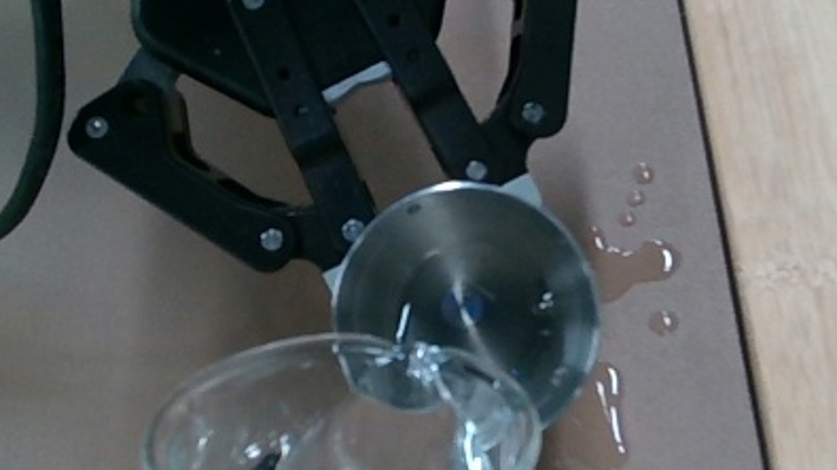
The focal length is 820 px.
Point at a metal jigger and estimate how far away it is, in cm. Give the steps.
Pixel: (471, 267)
Opposite edges: (363, 234), (596, 341)
Apparent size = √((596 - 363)² + (341 - 234)²) = 256 px
Real size ≈ 4.7 cm
Distance from the camera = focal length · real size / apparent size = 820 · 4.7 / 256 = 15.1 cm
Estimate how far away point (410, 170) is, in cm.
31.3
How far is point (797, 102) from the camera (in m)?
0.254
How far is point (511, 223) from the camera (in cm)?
15.3
